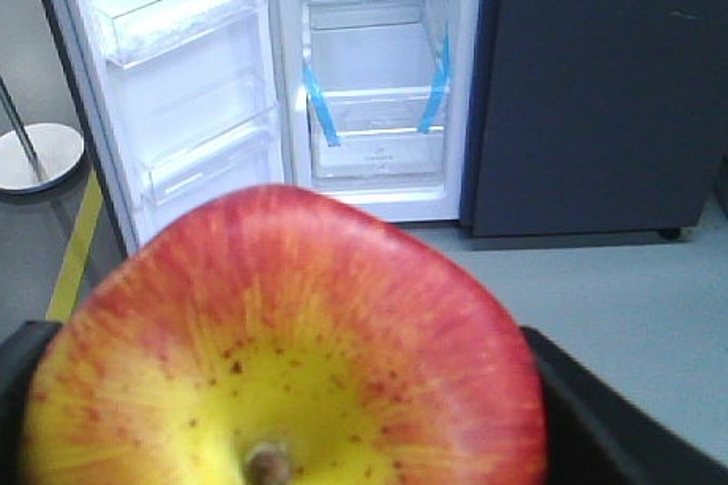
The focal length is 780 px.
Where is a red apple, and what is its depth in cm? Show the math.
Location: (286, 402)
Opposite edges: (32, 387), (540, 387)
Size in the image = 540 - 32 = 508 px
Real size ~ 6.2 cm
Distance from the camera = focal length * real size / size in the image = 780 * 6.2 / 508 = 9.5 cm
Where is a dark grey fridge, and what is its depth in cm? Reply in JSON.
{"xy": [618, 21], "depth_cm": 134.5}
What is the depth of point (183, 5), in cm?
118.2
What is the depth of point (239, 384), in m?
0.095
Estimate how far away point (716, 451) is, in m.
1.322
